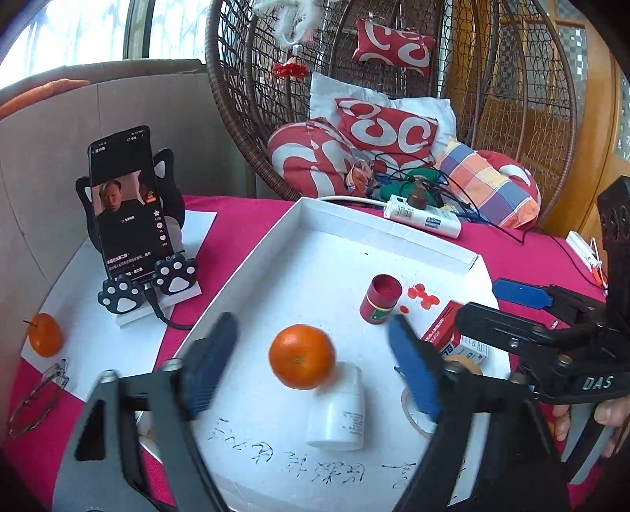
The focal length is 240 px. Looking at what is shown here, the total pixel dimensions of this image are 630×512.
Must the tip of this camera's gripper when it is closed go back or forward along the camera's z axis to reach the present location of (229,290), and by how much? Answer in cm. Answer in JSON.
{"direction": "forward", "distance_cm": 5.7}

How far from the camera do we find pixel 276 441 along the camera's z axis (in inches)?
5.18

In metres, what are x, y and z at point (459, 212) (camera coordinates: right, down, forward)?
(0.356, -0.110, 0.497)

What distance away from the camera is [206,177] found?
646 millimetres

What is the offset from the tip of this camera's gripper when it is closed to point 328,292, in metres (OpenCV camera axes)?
(0.017, 0.000, 0.111)

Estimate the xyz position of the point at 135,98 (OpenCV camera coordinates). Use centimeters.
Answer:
(-32.5, -29.5, 28.3)

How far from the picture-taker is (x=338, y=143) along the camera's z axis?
0.424 m

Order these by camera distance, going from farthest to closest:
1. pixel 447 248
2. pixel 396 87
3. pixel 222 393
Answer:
1. pixel 396 87
2. pixel 447 248
3. pixel 222 393

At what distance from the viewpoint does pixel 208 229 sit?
0.992ft

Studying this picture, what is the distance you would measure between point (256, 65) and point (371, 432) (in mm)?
702

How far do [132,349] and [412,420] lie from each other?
0.246 m

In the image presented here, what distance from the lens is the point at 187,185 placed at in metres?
0.550

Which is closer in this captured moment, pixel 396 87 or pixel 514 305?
pixel 514 305

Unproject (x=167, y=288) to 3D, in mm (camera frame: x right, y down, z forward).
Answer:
(-133, 28, 193)

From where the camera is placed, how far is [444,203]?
0.551 meters

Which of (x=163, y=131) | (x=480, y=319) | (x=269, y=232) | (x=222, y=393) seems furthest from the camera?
(x=163, y=131)

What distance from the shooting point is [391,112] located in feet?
2.242

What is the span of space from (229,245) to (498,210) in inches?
22.64

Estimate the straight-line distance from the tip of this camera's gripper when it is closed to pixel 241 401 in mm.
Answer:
90

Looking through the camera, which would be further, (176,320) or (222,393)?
(176,320)

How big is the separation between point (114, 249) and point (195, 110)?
21.46 inches

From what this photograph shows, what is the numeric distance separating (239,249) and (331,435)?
8.88 inches

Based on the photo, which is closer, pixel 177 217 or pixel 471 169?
pixel 177 217

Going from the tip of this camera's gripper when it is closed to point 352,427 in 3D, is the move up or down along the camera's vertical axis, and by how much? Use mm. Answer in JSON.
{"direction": "down", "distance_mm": 65}

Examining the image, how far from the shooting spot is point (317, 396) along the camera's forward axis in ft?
0.445

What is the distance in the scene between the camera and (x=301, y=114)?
0.689 m

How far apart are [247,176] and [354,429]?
0.969m
